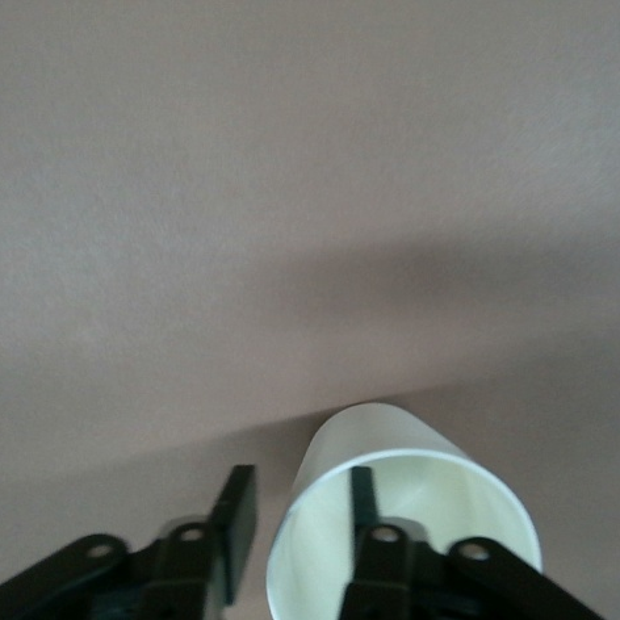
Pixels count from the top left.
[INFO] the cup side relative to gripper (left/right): Right
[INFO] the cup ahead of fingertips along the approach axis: 5 cm
